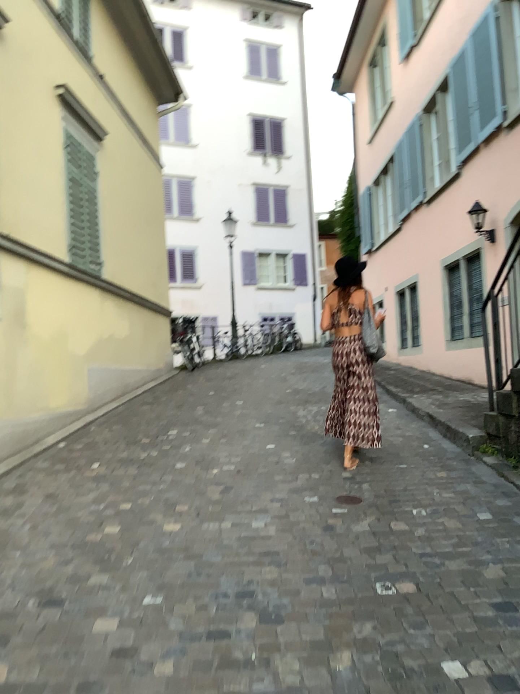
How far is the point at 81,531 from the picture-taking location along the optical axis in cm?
339

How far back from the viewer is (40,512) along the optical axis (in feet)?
12.2

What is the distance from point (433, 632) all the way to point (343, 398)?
249 centimetres

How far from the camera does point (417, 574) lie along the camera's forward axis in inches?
110

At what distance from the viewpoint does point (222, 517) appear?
356cm

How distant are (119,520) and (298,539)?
111cm

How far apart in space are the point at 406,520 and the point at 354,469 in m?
0.99

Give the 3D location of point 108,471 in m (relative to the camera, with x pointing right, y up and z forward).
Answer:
(-1.16, -1.02, 4.48)

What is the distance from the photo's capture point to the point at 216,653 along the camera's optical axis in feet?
7.32

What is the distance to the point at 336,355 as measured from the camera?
4.77m

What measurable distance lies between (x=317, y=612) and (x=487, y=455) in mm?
2643

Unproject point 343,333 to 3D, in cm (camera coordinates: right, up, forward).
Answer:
(69, 5, 473)

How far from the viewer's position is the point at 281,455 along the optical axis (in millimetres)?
4867

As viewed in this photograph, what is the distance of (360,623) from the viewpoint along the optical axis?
241 centimetres

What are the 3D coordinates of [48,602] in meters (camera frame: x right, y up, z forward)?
(-0.95, -1.18, 2.61)

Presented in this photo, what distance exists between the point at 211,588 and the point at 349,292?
268 centimetres

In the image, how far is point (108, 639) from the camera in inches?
91.4
